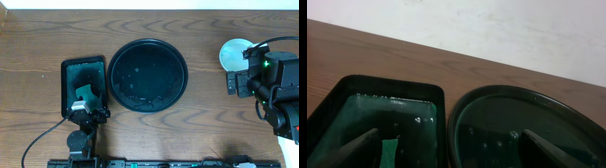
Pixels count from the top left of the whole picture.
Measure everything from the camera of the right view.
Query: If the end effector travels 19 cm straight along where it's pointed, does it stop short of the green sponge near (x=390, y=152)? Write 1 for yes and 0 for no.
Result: 0
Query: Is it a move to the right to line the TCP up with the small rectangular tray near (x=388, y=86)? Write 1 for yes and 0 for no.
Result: 0
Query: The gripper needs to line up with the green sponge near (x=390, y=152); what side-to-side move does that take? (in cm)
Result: 8.6 cm left.
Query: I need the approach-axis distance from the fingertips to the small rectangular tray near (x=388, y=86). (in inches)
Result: Roughly 8.8 in.
